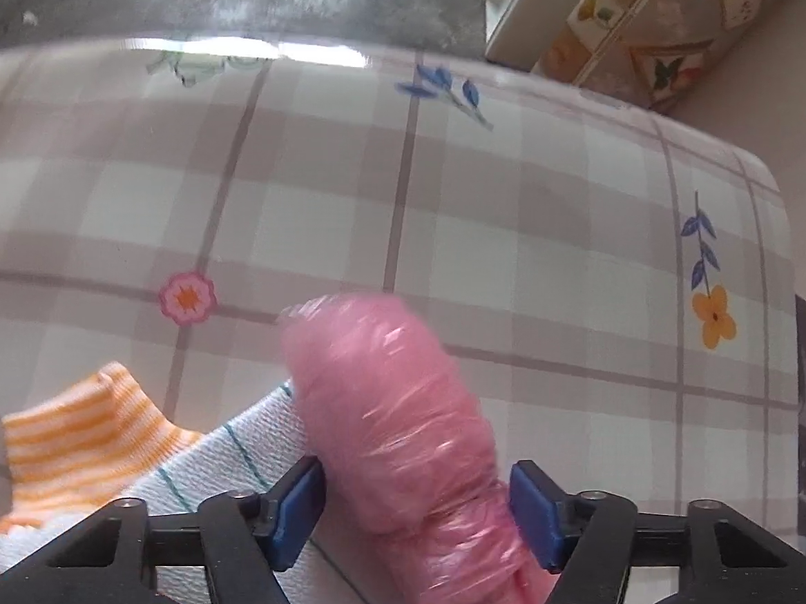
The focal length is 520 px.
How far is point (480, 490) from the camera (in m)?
0.14
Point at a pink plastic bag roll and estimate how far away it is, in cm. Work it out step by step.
Pixel: (395, 426)
Edge pixels: (339, 496), (492, 432)
Apparent span = √((492 - 339)² + (496 - 432)²) = 166 px
Physical span ≈ 4.5 cm
Distance from the camera = focal length × physical span / apparent span = 520 × 4.5 / 166 = 14.1 cm
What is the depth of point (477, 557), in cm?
13.1
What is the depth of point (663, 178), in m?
0.26
